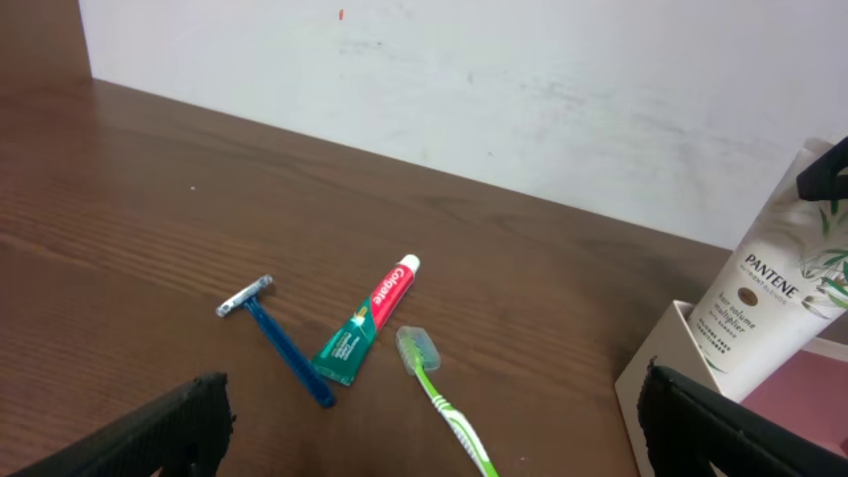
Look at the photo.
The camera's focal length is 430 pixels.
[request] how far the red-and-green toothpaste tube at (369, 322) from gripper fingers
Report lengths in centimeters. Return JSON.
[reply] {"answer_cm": 22.8}
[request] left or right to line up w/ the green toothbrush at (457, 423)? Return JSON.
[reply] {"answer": "right"}
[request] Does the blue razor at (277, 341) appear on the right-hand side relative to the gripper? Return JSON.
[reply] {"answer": false}
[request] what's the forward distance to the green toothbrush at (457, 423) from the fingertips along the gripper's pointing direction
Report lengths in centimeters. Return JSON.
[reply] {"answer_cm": 12.3}
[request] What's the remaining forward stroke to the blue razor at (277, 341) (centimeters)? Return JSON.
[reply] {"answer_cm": 16.4}
